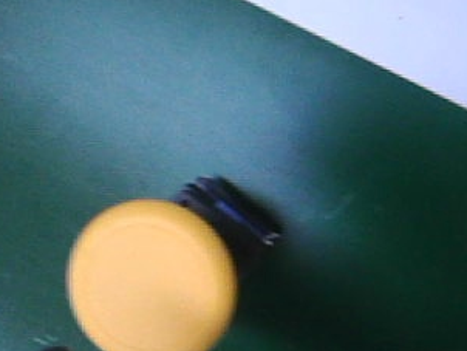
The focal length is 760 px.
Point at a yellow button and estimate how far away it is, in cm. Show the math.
Pixel: (149, 276)
Opposite edges: (67, 284), (235, 284)
Size in the image = 235 - 67 = 168 px
Real size ≈ 3.7 cm
Distance = focal length · real size / size in the image = 760 · 3.7 / 168 = 16.7 cm
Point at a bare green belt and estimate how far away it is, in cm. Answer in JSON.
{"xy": [2, 71], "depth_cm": 24.7}
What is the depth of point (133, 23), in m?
0.241
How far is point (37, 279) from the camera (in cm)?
24.9
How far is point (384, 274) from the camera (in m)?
0.237
